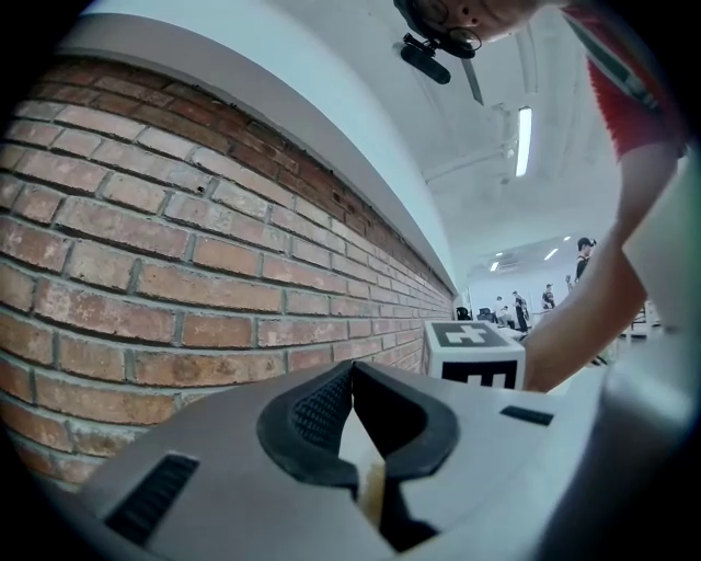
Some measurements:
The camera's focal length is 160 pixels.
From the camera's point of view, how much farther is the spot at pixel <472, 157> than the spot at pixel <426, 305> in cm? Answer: 47 cm
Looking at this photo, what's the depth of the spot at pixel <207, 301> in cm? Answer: 20 cm
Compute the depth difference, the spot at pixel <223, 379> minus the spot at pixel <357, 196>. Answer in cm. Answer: -43 cm
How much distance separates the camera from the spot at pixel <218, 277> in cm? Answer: 22 cm
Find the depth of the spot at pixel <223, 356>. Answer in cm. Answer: 20 cm
